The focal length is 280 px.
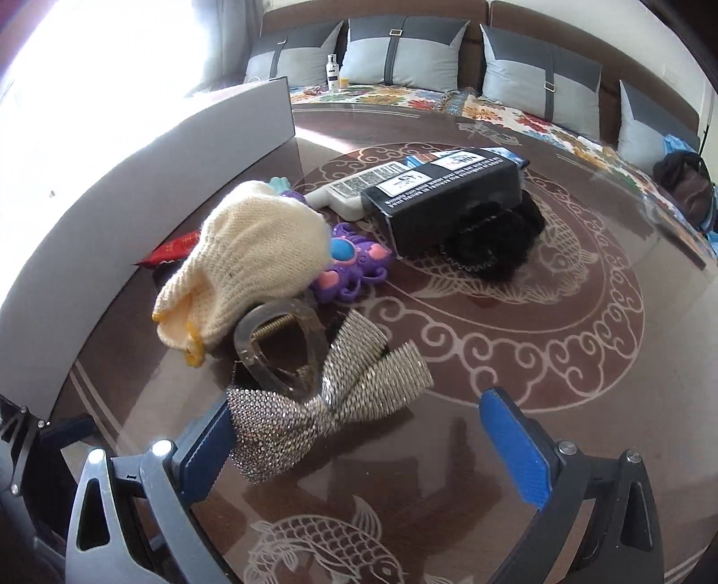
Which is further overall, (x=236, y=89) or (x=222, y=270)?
(x=236, y=89)

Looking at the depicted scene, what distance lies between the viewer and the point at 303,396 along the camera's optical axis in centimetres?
11.9

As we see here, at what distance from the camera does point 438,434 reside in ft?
0.392

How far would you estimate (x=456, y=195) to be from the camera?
0.148 metres

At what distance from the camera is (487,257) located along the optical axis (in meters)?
0.160

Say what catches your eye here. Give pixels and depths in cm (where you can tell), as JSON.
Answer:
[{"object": "tall grey panel", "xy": [135, 189]}, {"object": "white tube", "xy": [355, 189]}, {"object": "black carton", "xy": [449, 198], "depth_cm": 14.8}, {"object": "purple pop toy", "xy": [355, 265], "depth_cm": 16.0}, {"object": "cream knitted glove", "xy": [251, 261], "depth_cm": 10.5}, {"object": "rhinestone bow", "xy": [332, 404], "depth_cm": 10.2}]

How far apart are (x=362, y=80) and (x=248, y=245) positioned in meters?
1.248

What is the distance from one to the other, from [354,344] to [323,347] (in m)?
0.020

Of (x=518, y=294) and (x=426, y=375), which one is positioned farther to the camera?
(x=518, y=294)

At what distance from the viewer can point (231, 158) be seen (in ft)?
0.849

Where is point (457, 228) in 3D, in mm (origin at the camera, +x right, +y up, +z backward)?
(59, 51, -163)

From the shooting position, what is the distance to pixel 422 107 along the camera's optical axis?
65.0 centimetres

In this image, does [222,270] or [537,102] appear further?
[537,102]

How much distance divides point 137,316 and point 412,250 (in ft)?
0.706

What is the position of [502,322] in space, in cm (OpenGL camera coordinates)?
(8.4, -0.9, -15.3)

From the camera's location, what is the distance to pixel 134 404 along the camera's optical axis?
0.413 feet

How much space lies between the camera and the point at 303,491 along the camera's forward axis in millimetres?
105

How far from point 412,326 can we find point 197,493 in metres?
0.132
